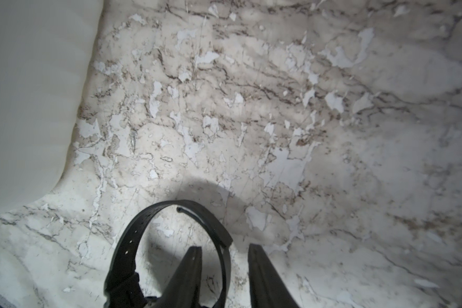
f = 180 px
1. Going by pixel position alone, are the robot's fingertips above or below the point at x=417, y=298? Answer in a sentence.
The robot's fingertips appear above the point at x=417, y=298 in the frame.
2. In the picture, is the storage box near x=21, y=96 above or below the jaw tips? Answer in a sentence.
In the picture, the storage box near x=21, y=96 is above the jaw tips.
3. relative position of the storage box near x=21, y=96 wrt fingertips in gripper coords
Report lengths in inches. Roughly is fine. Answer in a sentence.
The move that takes the tool tip to the storage box near x=21, y=96, in its own frame, is 4 inches to the left, 3 inches up and 1 inch forward.
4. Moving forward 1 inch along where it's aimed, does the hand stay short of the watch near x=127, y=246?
No
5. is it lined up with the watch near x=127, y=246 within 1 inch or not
No
